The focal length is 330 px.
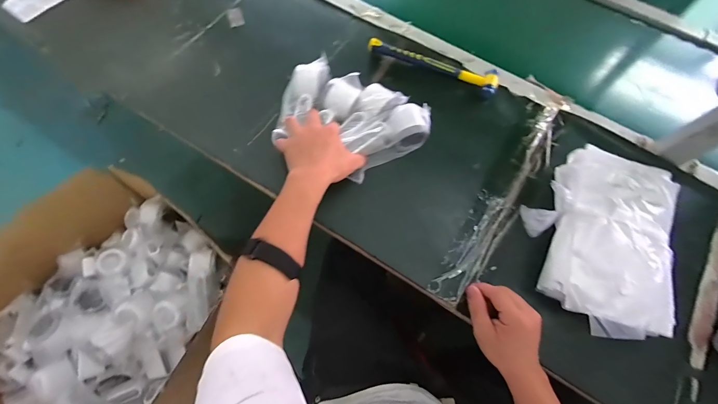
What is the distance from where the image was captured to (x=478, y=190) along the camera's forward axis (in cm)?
54.8

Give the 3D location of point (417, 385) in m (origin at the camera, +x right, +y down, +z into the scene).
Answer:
(0.101, 0.318, 0.569)

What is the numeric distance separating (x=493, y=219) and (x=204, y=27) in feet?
2.100

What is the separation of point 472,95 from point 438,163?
0.139 m

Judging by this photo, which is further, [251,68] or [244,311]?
[251,68]

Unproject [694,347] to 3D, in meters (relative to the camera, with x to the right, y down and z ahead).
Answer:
(0.463, 0.200, 0.452)

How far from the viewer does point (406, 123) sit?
521 millimetres

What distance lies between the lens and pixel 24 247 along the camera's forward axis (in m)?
0.684

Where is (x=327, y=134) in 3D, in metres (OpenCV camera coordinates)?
(-0.046, -0.099, 0.481)

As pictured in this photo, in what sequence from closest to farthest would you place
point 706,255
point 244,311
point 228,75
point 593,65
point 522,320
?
point 244,311, point 522,320, point 706,255, point 228,75, point 593,65

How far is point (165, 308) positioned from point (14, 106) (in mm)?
1489

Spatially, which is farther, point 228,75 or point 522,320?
point 228,75

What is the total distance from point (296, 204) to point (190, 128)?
0.405 m

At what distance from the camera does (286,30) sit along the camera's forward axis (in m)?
0.651

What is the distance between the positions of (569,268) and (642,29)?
61.9cm

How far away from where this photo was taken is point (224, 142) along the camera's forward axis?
68.8 centimetres

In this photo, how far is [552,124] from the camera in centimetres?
57.0

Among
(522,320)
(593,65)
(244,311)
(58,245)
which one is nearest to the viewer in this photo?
(244,311)

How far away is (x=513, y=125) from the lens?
0.580 m

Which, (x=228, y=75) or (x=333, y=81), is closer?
(x=333, y=81)

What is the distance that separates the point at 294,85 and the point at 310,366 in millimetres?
510

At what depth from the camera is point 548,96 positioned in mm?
602

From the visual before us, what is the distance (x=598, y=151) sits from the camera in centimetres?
48.9
